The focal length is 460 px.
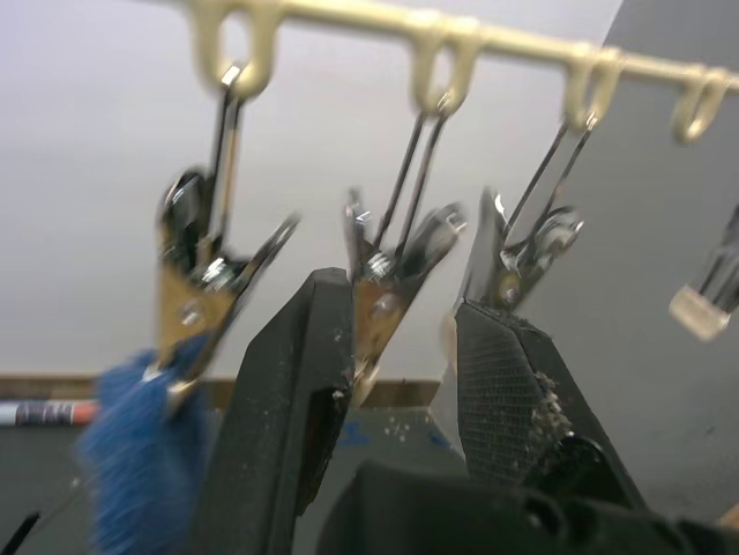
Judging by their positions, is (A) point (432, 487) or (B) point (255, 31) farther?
(B) point (255, 31)

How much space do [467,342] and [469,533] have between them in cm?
5.9

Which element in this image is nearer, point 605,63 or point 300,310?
point 300,310

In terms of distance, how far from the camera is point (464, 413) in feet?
0.290

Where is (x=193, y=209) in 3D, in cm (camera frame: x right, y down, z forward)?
(-4.6, -1.7, 11.9)

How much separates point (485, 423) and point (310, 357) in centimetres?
3.5

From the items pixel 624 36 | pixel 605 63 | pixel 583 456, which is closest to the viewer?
pixel 583 456

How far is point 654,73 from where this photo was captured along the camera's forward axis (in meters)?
0.187

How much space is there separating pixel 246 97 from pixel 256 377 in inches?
2.84

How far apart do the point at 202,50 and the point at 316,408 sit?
0.272ft

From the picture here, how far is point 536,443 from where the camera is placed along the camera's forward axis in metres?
0.068

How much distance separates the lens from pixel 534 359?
7.7 centimetres

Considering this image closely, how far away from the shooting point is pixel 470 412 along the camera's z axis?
86 millimetres

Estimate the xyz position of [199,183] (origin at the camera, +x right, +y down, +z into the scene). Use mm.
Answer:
(-44, -24, 117)

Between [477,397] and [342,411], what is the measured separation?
1.20 inches

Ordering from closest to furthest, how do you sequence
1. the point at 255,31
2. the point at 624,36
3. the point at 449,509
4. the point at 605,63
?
the point at 449,509 → the point at 255,31 → the point at 605,63 → the point at 624,36

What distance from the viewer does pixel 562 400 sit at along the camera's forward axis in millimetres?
70

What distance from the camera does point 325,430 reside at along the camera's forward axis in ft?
0.220

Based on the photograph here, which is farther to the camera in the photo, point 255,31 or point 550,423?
point 255,31

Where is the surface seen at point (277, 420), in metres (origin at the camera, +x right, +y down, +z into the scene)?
(-0.012, 0.019, 0.060)

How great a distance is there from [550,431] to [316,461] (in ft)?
0.113

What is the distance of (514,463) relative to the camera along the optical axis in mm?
70

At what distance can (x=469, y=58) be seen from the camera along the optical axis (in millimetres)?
156
